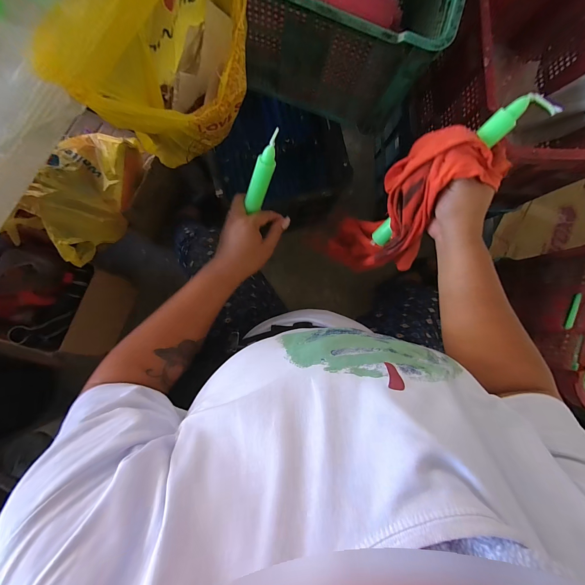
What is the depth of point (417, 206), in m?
0.362
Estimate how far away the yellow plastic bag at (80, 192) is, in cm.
67.6
